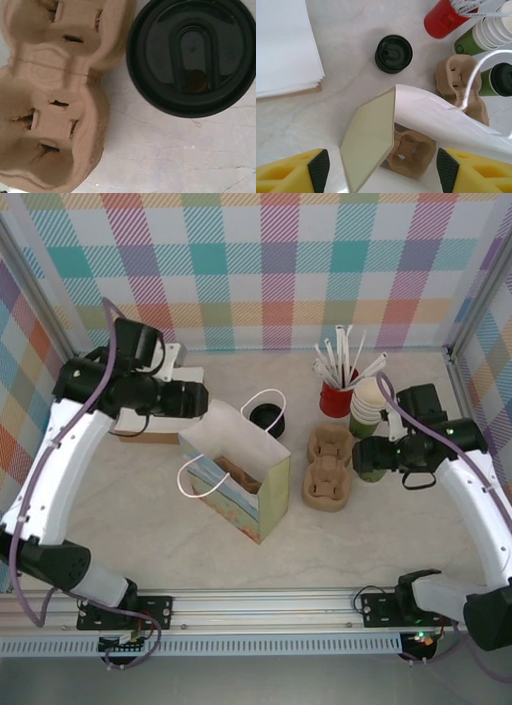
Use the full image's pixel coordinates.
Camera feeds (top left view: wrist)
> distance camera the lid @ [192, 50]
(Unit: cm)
16.1 centimeters
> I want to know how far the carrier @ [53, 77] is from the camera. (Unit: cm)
20.7 centimeters
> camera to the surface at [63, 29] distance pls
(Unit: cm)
24.7 centimeters
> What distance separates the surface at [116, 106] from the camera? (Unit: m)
0.288 meters
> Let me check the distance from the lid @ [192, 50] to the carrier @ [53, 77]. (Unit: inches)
4.4 inches
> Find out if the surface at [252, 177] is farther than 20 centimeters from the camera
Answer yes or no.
Yes
